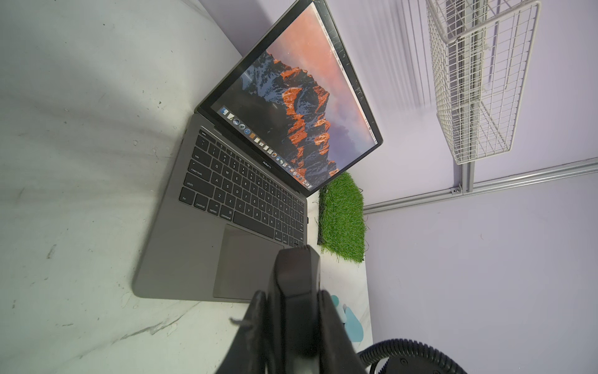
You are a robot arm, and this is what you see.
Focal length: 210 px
The laptop located at 193,259 — depth? Measure in centimeters. 24.0 cm
Estimate the distance between the camera and the green grass mat located at 341,220. Measure in centimeters. 63.2 cm
How far from the camera would you say the wireless mouse receiver located at 303,219 is? Measure in centimeters. 46.6 cm
closer to camera: point 263,59 or the counter located at 81,162? the counter located at 81,162
Estimate the distance between the camera and point 251,290. Measure in centimeters. 30.0 cm
I want to know how far point 53,50 is from the camera. Measure in centimeters. 18.5 cm
closest to cam between point 434,162 and point 136,340? point 136,340
So how far away from us is point 279,26 in this picture? Measure in centimeters. 24.4 cm
